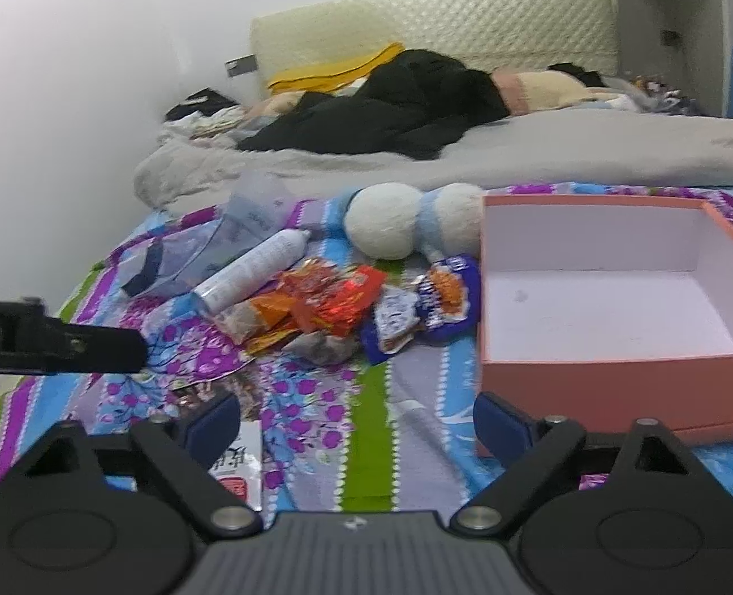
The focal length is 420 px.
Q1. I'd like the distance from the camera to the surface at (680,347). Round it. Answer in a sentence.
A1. The distance between the lens and the surface at (680,347) is 39 centimetres.

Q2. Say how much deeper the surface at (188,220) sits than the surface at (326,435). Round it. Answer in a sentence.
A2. The camera's distance to the surface at (188,220) is greater than its distance to the surface at (326,435) by 43 centimetres.

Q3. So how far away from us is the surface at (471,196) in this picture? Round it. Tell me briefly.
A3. The surface at (471,196) sits 55 centimetres from the camera.

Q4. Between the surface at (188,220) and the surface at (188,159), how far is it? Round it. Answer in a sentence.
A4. The vector from the surface at (188,159) to the surface at (188,220) has a length of 27 centimetres.

